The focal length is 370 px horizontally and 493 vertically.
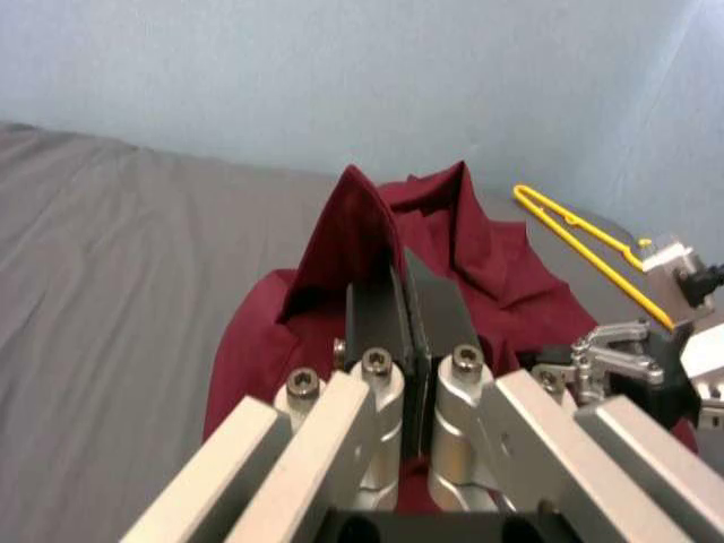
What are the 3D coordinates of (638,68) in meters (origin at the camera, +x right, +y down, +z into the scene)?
(0.538, -0.294, 0.690)

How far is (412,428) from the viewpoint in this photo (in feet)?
0.346

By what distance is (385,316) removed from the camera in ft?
0.369

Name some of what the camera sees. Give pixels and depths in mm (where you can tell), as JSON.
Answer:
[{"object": "hanger", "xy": [575, 235]}, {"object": "garment", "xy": [364, 215], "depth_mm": 139}]

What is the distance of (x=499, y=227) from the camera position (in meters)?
0.557

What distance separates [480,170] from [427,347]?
2.405ft

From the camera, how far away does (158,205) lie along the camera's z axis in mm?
468

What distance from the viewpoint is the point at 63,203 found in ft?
1.373

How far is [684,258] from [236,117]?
21.93 inches

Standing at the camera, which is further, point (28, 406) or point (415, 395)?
point (28, 406)

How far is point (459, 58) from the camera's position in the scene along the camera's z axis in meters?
0.662

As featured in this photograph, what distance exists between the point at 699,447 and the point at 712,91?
0.478 metres

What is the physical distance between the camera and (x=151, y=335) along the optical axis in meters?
0.345

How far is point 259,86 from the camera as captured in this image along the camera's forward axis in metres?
0.563

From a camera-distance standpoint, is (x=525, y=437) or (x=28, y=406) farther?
(x=28, y=406)

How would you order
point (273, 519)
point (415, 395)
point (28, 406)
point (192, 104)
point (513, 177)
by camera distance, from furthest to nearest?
1. point (513, 177)
2. point (192, 104)
3. point (28, 406)
4. point (415, 395)
5. point (273, 519)

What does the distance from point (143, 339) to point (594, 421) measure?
362 mm

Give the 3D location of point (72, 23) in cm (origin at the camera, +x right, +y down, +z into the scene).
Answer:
(-37.7, -25.1, 48.5)
